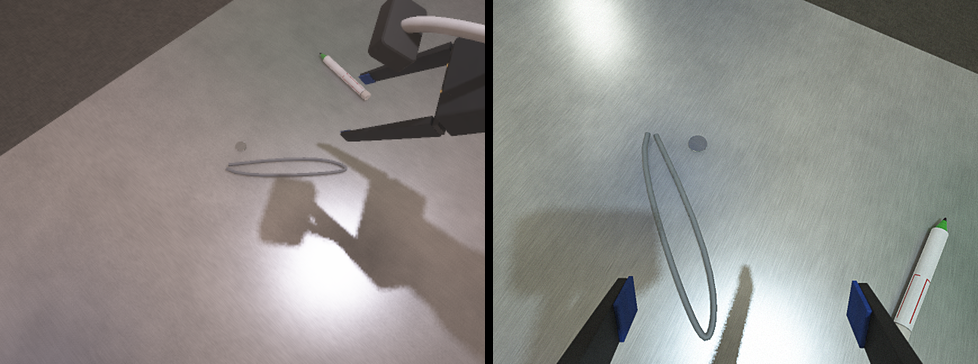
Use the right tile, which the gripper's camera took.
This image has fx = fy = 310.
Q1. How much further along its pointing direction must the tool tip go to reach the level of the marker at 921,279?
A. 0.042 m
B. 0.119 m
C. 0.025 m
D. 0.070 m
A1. B.

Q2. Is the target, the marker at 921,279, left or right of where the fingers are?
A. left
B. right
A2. B.

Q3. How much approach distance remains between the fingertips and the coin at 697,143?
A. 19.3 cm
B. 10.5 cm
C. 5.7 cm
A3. A.

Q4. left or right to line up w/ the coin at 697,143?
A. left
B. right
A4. A.

